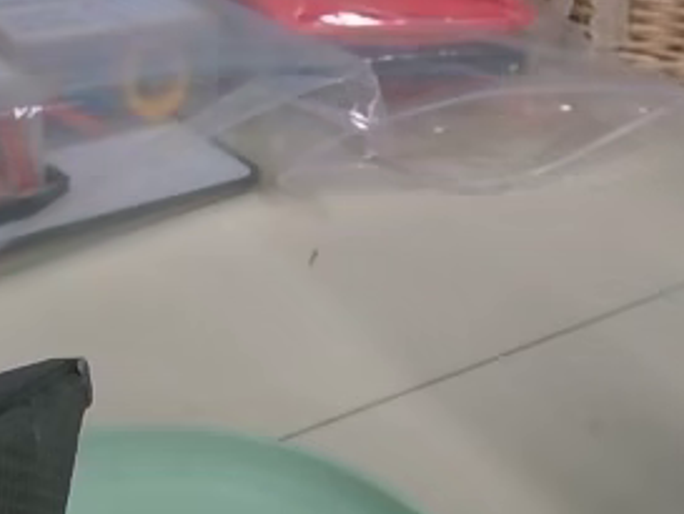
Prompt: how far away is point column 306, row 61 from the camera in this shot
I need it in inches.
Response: I'd estimate 18.0 in.

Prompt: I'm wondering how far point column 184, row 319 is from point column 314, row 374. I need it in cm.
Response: About 5.8 cm apart.

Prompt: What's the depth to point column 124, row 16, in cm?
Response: I'd say 49.0 cm.

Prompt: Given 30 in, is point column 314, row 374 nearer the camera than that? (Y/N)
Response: Y

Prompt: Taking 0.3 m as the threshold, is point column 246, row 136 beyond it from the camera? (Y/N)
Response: Y

